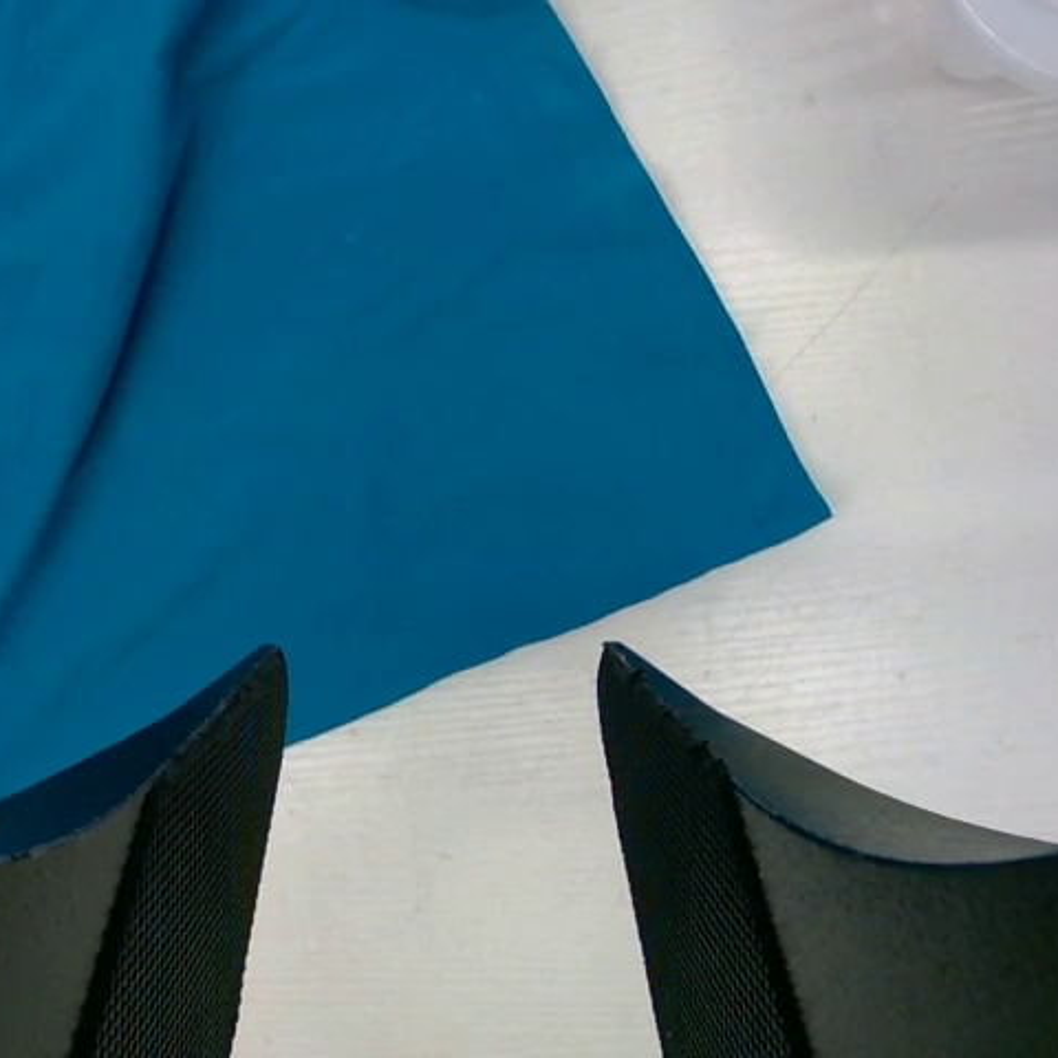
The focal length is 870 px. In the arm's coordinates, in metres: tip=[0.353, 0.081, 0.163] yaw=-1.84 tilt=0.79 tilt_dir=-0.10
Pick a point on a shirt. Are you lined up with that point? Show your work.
Shirt: pixel (173, 331)
Going straight down, the gripper lands at: (523, 552)
Error right in the image: about -0.125 m
Error up in the image: about 0.076 m
Image right, in the arm's axes = (cos(yaw), sin(yaw)) = (cos(-1.84), sin(-1.84)) = (-0.266, -0.964)
Image up, in the arm's axes = (-sin(yaw), cos(yaw)) = (0.964, -0.266)
Move = error right * image right + error up * image up = -0.125 * (-0.266, -0.964) + 0.076 * (0.964, -0.266) = (0.107, 0.100) m
Target = tip + move = (0.353, 0.081) + (0.107, 0.100) = (0.460, 0.181) m
Distance to move = sqrt(0.107^2 + 0.100^2) = 0.146 m
Lined up (within 0.02 m)? 0.146 >= 0.02, so no
